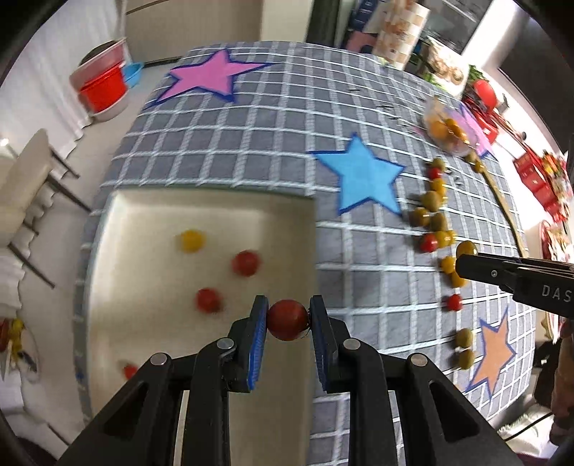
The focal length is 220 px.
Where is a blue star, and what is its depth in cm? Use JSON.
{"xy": [367, 177], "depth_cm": 24.3}
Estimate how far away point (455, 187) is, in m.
0.264
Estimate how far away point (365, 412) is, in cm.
4.5
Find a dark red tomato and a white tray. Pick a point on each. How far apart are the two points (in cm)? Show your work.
Dark red tomato: at (287, 319), depth: about 10.7 cm
White tray: at (142, 313), depth: about 16.5 cm
Offset in the image plane: about 13.8 cm
Depth offset = 16.5 - 10.7 = 5.8 cm
Distance = sqrt(offset in the image plane^2 + depth offset^2) = sqrt(13.8^2 + 5.8^2) = 15.0 cm
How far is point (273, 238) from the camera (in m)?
0.204
